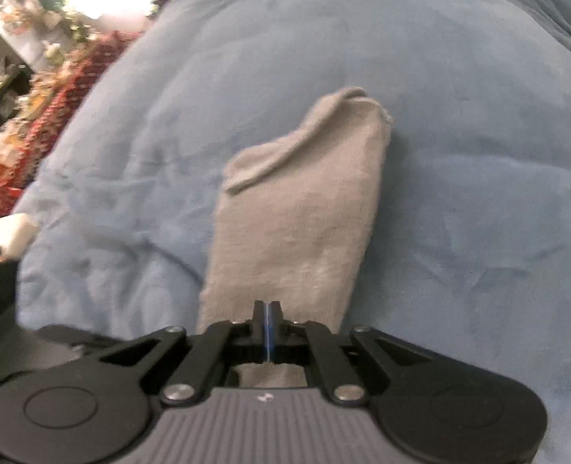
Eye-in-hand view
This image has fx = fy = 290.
The camera sees point (162, 65) at a depth of 44.5 cm.
Point (327, 152) appears at a camera distance of 17.8 cm.
The range from the camera to point (415, 63) is 23.3 cm.
The distance between the lens and point (320, 186) is 16.5 cm.
Out of point (28, 175) and point (322, 269), closest to the camera is point (322, 269).
Point (182, 102) appears at a camera distance of 35.4 cm.
